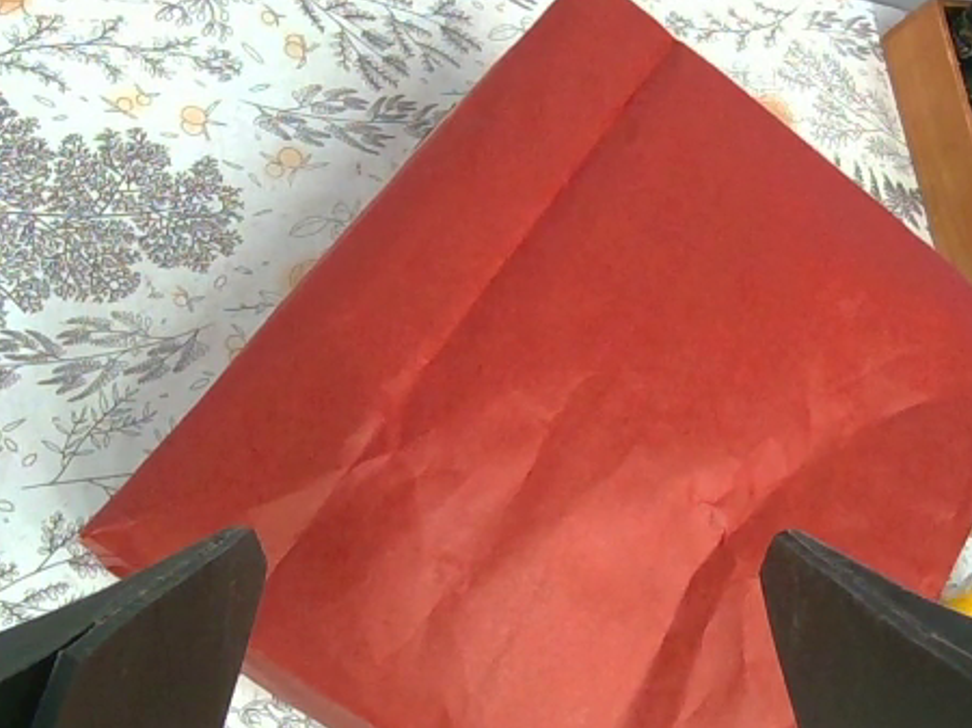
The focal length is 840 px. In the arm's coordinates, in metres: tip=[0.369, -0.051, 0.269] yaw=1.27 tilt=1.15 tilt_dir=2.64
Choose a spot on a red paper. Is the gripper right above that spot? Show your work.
Red paper: pixel (618, 340)
Going straight down, the gripper lands at: (344, 584)
Gap right in the picture ≈ 0.094 m
Gap up in the picture ≈ 0.091 m
Picture right, in the arm's axes = (cos(yaw), sin(yaw)) = (cos(1.27), sin(1.27)) = (0.296, 0.955)
Picture up, in the arm's axes = (-sin(yaw), cos(yaw)) = (-0.955, 0.296)
Move = gap right × picture right + gap up × picture up = 0.094 × (0.296, 0.955) + 0.091 × (-0.955, 0.296) = (-0.059, 0.117) m
New position = tip + move = (0.369, -0.051) + (-0.059, 0.117) = (0.310, 0.066) m
Distance to move = √((-0.059)² + 0.117²) = 0.131 m
Lined up (within 0.02 m)? 0.131 ≥ 0.02, so no
